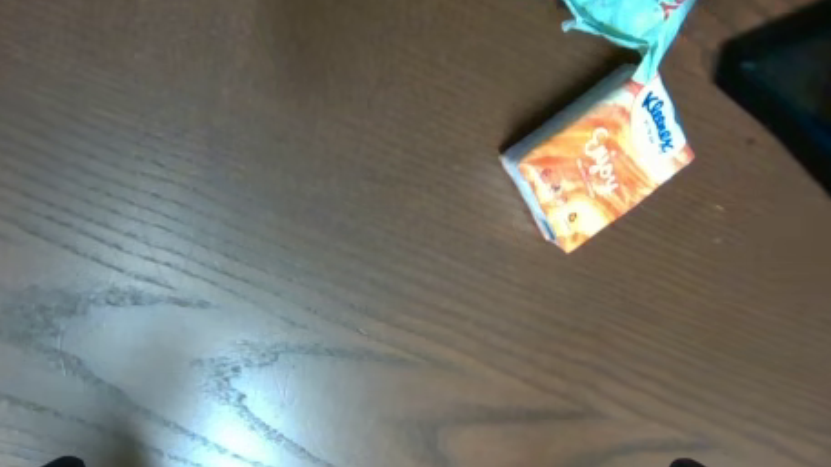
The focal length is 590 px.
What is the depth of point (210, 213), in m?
0.267
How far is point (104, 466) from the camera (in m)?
0.296
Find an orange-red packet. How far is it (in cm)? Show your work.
Position in the image: (595, 160)
Edges: (529, 208), (672, 105)
Size in pixels = sqrt((672 - 529)^2 + (208 - 105)^2) = 176 px
True size ≈ 7.5 cm
Distance from the camera = focal length * true size / size in pixels = 590 * 7.5 / 176 = 25.1 cm
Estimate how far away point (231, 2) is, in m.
0.242
